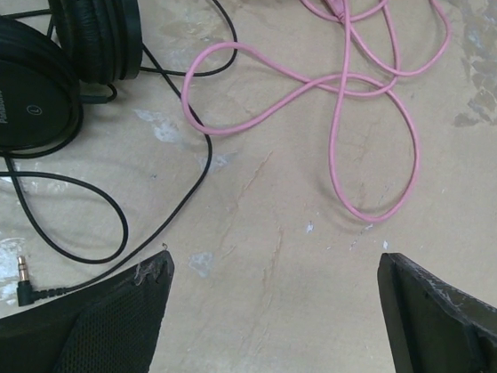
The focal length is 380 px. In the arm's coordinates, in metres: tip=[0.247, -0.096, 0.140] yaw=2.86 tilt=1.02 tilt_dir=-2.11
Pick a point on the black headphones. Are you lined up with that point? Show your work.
Black headphones: at (0, 77)
Spot straight below the gripper: (217, 256)
Error right in the picture ≈ -0.117 m
Error up in the picture ≈ 0.083 m
Picture right, in the arm's axes = (cos(yaw), sin(yaw)) = (cos(2.86), sin(2.86)) = (-0.961, 0.278)
Picture up, in the arm's axes = (-sin(yaw), cos(yaw)) = (-0.278, -0.961)
Move = error right × picture right + error up × picture up = -0.117 × (-0.961, 0.278) + 0.083 × (-0.278, -0.961) = (0.089, -0.112) m
Target = tip + move = (0.247, -0.096) + (0.089, -0.112) = (0.336, -0.208) m
Length of the move = √(0.089² + (-0.112)²) = 0.143 m
Lined up (within 0.02 m)? 0.143 ≥ 0.02, so no
